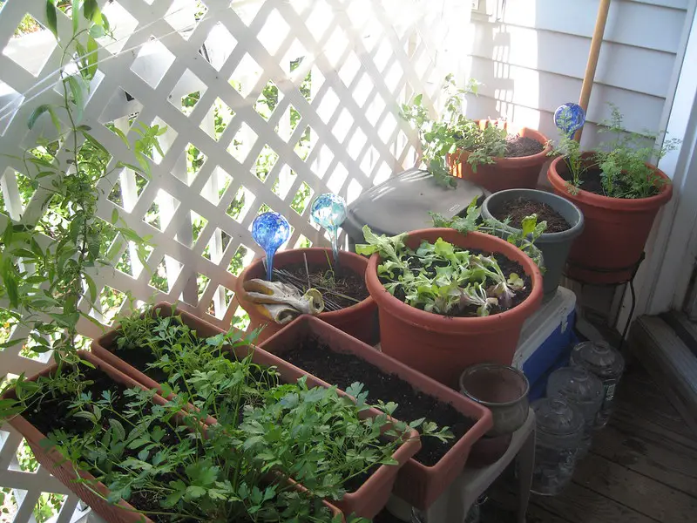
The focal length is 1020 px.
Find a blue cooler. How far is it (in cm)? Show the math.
Position in the image: (546, 340)
Edge pixels: (530, 398), (566, 288)
Span in the image = sqrt((566 - 530)^2 + (398 - 288)^2) = 116 px
Actual span: about 32.6 cm
Distance from the camera = focal length * actual span / span in the image = 1020 * 32.6 / 116 = 286.7 cm
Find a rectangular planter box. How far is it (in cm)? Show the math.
Position in the image: (412, 472)
Edge pixels: (301, 316), (461, 468)
Span in the image = sqrt((461 - 301)^2 + (468 - 316)^2) = 221 px
Actual span: about 49.8 cm
Distance from the camera = focal length * actual span / span in the image = 1020 * 49.8 / 221 = 229.8 cm
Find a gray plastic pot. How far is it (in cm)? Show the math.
Position in the image: (546, 240)
Edge pixels: (511, 189), (565, 263)
Span in the image = sqrt((565 - 511)^2 + (263 - 189)^2) = 92 px
Actual span: about 25.6 cm
Distance from the camera = focal length * actual span / span in the image = 1020 * 25.6 / 92 = 283.8 cm
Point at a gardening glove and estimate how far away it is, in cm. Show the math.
Position in the image: (282, 300)
Edge pixels: (245, 289), (323, 309)
Span in the image = sqrt((323 - 245)^2 + (309 - 289)^2) = 81 px
Actual span: about 20.5 cm
Distance from the camera = focal length * actual span / span in the image = 1020 * 20.5 / 81 = 258.1 cm
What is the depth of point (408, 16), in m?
3.117
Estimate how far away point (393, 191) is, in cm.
305.6
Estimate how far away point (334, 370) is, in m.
2.438
